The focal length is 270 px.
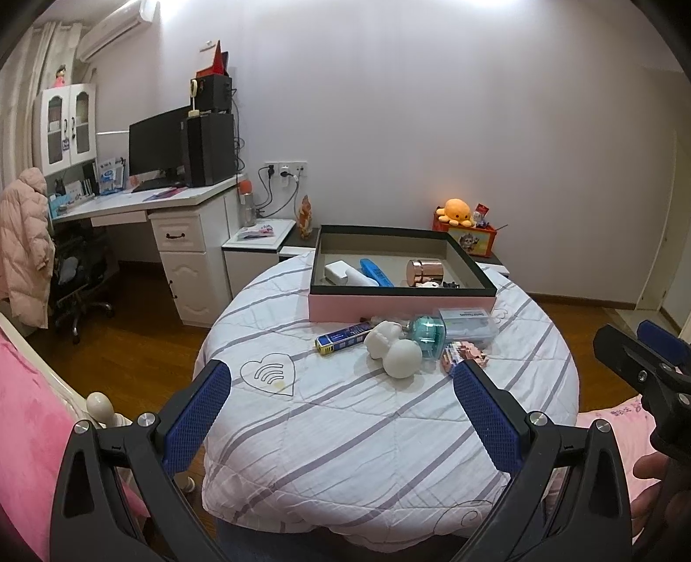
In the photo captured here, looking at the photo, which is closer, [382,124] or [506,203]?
[382,124]

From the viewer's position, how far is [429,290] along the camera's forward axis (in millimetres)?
357

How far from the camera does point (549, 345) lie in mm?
330

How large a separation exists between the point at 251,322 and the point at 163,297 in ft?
5.26

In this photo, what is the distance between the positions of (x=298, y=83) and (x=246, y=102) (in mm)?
314

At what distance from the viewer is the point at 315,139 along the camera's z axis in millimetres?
1307

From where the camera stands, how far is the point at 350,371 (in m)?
0.30

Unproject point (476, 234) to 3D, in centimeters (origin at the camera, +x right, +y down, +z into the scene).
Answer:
(69.2, -24.5, 129.0)

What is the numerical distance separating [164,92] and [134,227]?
1083 millimetres

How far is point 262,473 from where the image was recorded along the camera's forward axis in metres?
0.19

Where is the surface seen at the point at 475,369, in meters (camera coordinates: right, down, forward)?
(0.052, 0.035, 0.095)

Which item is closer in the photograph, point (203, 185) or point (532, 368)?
point (532, 368)

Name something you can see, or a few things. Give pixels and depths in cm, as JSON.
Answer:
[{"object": "round desk", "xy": [346, 433], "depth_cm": 22.9}]

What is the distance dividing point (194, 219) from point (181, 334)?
2.192ft

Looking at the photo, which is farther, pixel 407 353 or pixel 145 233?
pixel 145 233

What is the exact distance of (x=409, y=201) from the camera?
1453 millimetres

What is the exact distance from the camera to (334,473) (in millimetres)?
193

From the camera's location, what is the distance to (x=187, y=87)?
111.9 centimetres
